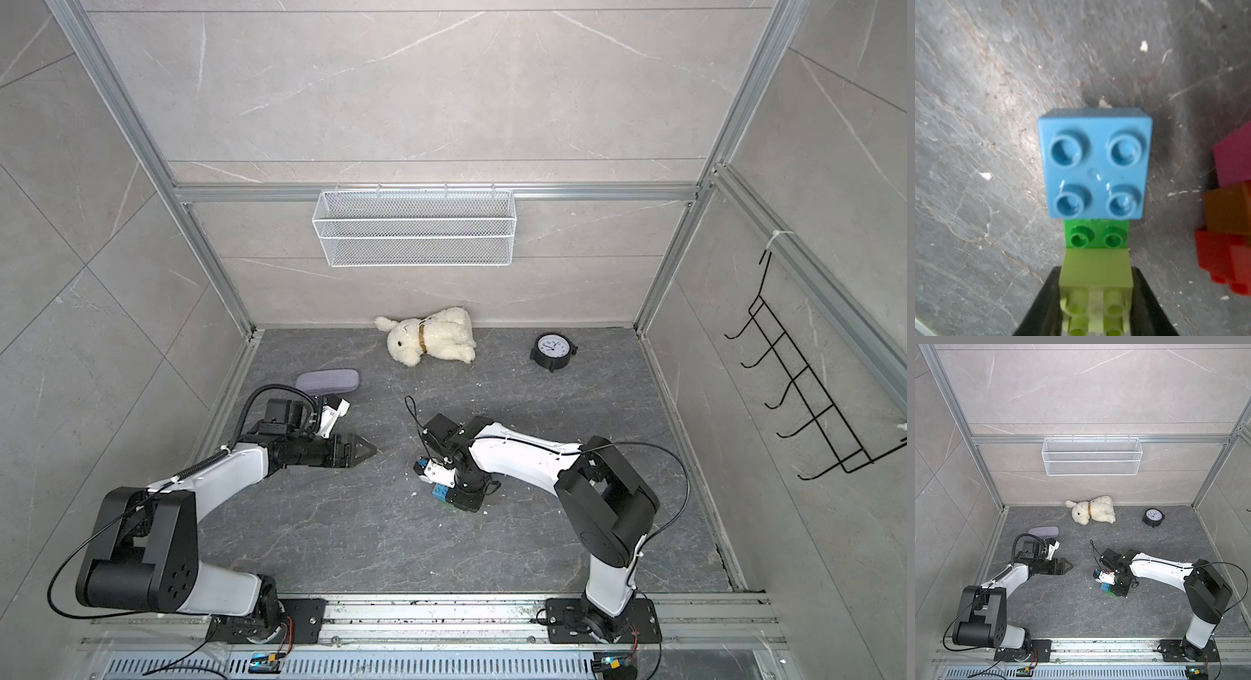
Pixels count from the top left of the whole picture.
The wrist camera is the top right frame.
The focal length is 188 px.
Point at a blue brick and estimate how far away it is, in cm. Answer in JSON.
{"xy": [1095, 162], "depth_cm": 5.6}
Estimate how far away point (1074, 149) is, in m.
0.055
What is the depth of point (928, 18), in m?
0.075
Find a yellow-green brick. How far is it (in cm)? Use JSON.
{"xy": [1096, 269], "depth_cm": 8.3}
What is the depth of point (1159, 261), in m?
0.125
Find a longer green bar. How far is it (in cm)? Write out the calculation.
Location: (1096, 235)
Edge pixels: (1065, 234), (1128, 234)
Size in pixels = 1128 − 1065 = 63 px
Real size ≈ 3.0 cm
Distance = focal length × real size ÷ size in pixels = 188 × 3.0 ÷ 63 = 9.0 cm
